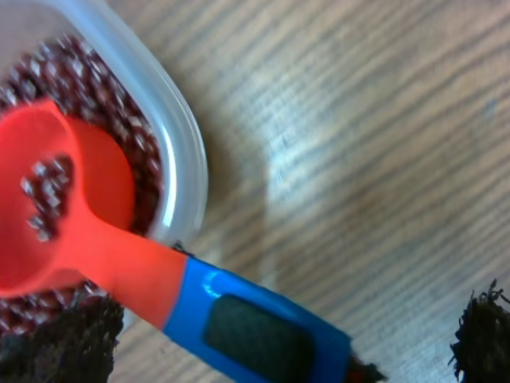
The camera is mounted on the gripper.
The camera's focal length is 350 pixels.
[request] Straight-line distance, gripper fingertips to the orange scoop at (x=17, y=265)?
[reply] 112 mm.
